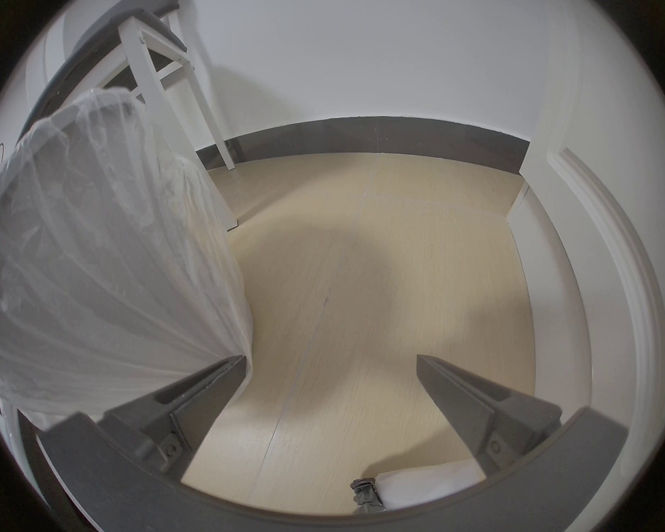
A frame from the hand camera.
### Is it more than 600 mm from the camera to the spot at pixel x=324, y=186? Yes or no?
no

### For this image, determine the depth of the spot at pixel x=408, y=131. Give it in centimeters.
about 35.6 cm

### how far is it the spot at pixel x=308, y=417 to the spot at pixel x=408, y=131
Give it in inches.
about 21.6 in

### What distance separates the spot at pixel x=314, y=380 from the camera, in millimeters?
about 169 mm

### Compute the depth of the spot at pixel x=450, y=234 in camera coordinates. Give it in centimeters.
about 24.6 cm

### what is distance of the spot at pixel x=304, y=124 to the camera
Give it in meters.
about 0.414 m

